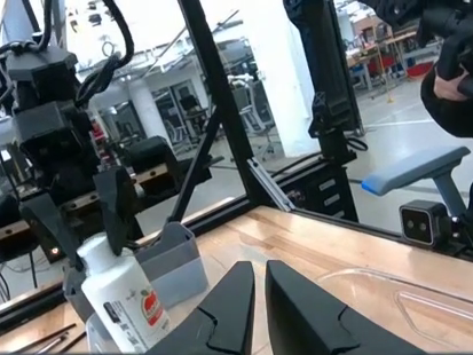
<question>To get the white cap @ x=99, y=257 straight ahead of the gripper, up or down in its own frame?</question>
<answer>down</answer>
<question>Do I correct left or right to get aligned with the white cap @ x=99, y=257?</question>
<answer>left</answer>
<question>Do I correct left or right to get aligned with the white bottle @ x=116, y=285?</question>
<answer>left</answer>
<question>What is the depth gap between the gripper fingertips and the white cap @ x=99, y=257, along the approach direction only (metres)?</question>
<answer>0.18</answer>
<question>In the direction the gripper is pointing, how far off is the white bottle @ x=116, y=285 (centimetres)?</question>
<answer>17</answer>
